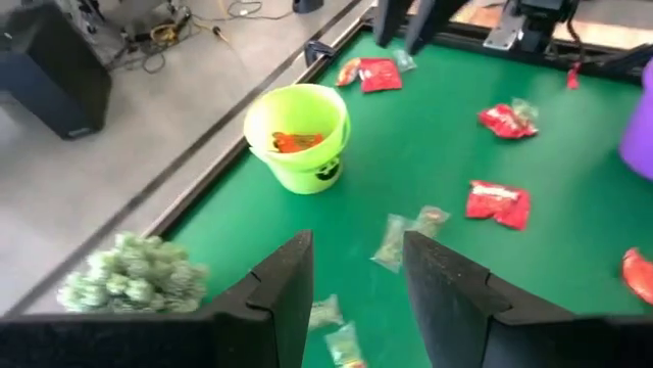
Question: Which way would you flick the red candy near (500, 202), right or left from the camera's view, to shrink its gap to the spiky pale-green ball-shaped plant?
Answer: Left

Question: Reading the scene left to right like a line of text, which comes first, the spiky pale-green ball-shaped plant or the red candy near (500, 202)?
Answer: The spiky pale-green ball-shaped plant

Question: Would a line sliding down from the top of the photo reach the red candy near (500, 202) before the spiky pale-green ball-shaped plant?
Answer: Yes

Question: If y grows downward from the top of the photo, does the spiky pale-green ball-shaped plant have a bigger y than the red candy near (500, 202)?
Answer: Yes

